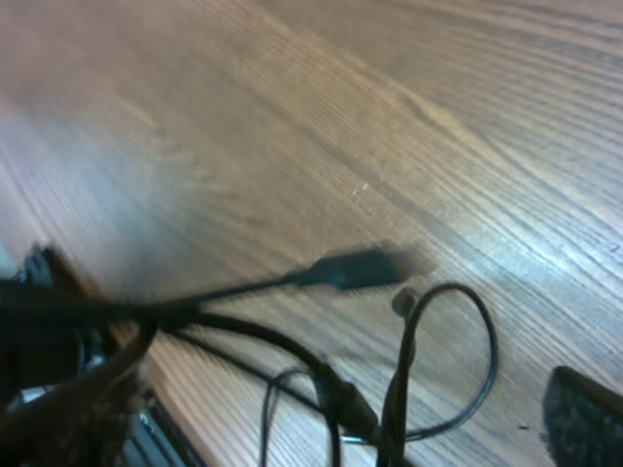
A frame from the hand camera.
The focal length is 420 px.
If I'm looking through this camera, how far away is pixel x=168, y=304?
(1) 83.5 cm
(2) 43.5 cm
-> 2
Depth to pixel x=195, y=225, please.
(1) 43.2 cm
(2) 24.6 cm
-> 1
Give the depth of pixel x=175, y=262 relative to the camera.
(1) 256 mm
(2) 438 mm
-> 2
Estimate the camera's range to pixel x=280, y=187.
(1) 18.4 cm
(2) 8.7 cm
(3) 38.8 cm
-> 3
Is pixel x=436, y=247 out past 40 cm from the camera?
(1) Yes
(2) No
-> 2
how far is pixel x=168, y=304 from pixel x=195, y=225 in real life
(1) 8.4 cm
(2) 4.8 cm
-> 1
